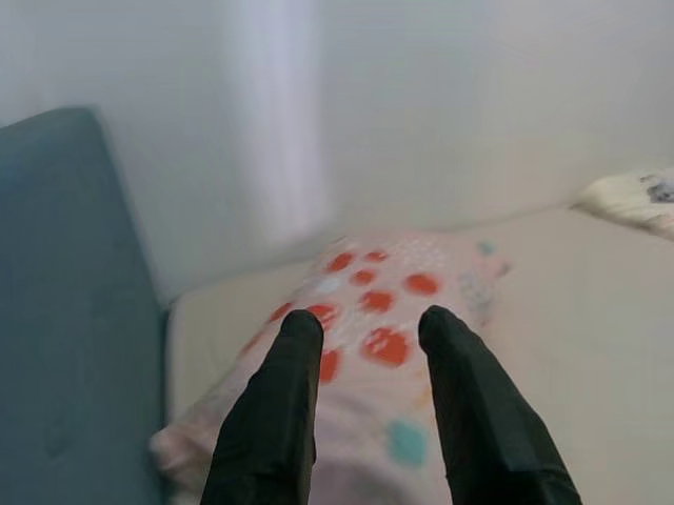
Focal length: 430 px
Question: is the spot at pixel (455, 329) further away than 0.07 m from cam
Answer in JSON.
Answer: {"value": true}

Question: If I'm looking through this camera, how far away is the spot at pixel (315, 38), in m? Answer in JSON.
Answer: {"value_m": 0.901}

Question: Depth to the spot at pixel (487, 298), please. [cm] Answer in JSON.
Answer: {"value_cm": 78.5}

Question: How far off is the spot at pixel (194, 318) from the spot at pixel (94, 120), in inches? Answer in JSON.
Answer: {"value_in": 16.8}

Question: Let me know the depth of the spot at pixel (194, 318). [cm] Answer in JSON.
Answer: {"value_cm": 90.4}

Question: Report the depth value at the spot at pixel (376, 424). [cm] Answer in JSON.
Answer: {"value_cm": 49.3}

